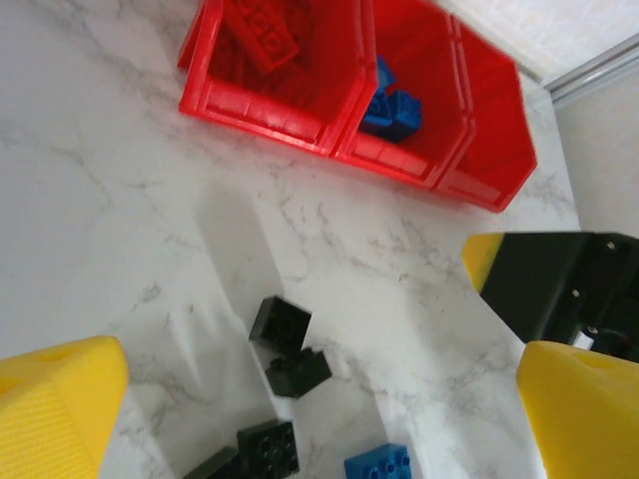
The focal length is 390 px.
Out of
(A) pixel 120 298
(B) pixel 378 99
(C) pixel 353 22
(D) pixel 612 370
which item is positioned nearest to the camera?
(D) pixel 612 370

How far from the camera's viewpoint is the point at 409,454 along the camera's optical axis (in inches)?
12.66

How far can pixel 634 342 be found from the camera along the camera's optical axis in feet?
0.543

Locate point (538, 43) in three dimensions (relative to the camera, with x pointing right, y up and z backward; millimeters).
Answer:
(369, 325, -647)

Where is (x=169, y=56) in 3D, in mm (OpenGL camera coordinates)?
(-113, 137, -293)

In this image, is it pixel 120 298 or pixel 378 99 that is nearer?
pixel 120 298

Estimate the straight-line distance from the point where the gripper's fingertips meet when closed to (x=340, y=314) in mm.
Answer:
227

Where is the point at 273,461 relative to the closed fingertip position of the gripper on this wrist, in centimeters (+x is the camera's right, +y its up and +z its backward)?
(-2.8, -10.7, -14.1)

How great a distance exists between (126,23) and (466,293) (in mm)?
394

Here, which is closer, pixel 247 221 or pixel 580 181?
pixel 247 221

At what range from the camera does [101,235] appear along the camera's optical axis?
9.27 inches

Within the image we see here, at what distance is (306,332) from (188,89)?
0.179 meters

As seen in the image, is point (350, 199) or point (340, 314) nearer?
point (340, 314)

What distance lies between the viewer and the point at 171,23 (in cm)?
30.1

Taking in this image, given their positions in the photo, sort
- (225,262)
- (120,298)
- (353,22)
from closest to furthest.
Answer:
1. (120,298)
2. (225,262)
3. (353,22)

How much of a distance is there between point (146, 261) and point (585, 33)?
748 mm

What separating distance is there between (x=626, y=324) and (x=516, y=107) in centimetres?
34.7

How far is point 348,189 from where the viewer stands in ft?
1.186

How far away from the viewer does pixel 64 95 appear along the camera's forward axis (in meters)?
0.244

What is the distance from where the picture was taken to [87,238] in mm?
231

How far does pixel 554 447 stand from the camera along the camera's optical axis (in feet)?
0.268

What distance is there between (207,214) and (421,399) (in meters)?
0.244

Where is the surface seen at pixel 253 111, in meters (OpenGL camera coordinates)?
(-0.046, 0.089, -0.275)

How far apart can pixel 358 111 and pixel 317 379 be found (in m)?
0.199

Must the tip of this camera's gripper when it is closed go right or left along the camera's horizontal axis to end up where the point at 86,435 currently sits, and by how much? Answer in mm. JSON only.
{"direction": "left", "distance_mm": 50}

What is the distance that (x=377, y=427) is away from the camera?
311 millimetres

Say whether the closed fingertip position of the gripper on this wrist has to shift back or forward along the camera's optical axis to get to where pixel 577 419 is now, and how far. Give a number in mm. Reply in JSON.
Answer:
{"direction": "back", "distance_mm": 21}
